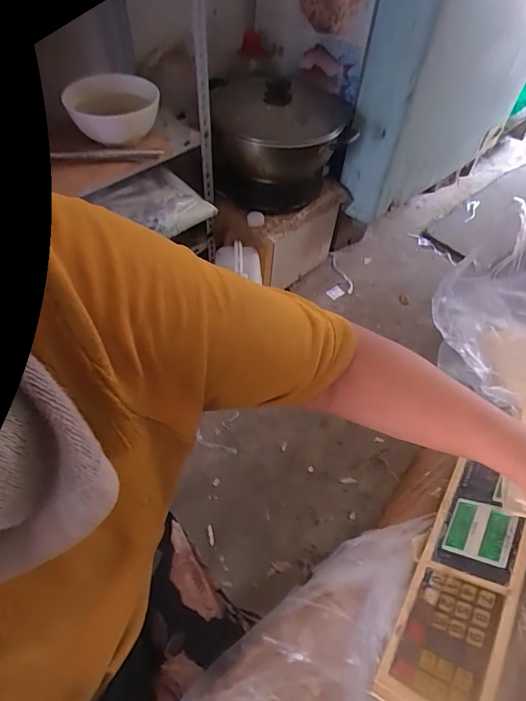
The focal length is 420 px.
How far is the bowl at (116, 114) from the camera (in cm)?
83.6
